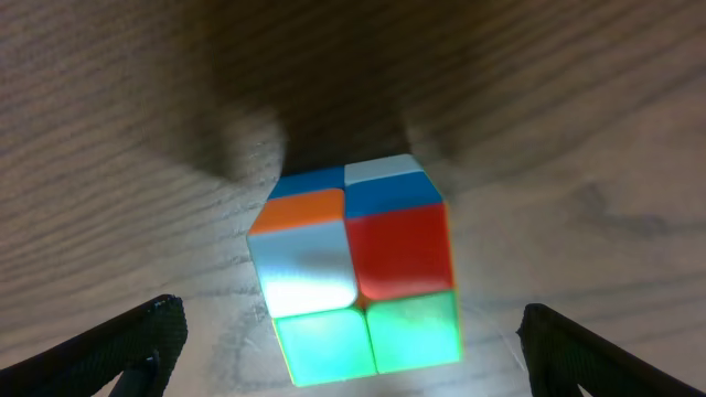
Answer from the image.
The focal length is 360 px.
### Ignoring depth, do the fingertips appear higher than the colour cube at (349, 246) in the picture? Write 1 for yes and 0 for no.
0

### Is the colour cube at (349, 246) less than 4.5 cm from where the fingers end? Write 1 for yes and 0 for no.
1

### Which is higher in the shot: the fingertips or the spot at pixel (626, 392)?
the fingertips

